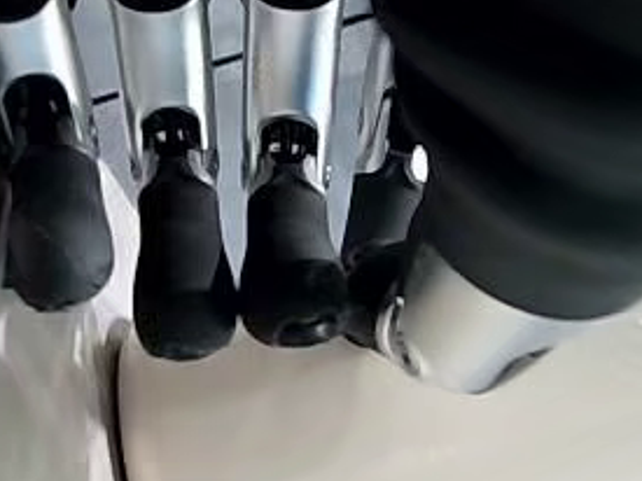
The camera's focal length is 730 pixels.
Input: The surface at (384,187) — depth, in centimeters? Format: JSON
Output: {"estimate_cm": 13.9}
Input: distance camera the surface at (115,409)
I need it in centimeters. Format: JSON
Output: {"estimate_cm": 14.8}
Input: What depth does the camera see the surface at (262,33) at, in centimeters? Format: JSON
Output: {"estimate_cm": 12.7}
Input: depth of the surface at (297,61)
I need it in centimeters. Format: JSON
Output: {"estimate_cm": 12.9}
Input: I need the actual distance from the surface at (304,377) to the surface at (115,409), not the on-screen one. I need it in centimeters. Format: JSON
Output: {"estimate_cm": 4.1}
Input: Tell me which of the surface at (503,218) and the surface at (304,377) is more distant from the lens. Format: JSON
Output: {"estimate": "surface at (304,377)"}
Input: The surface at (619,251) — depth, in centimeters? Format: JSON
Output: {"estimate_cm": 7.4}
